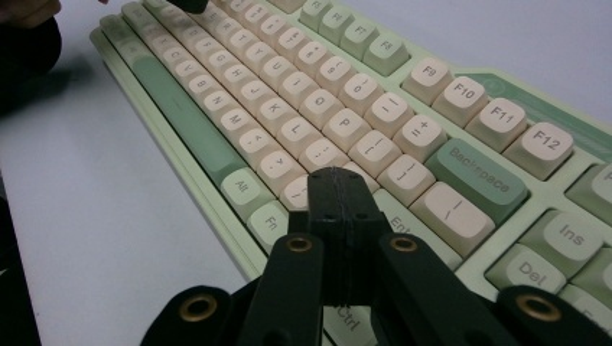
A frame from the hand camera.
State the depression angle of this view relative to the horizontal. about 58 deg
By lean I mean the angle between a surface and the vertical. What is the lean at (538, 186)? about 87 deg
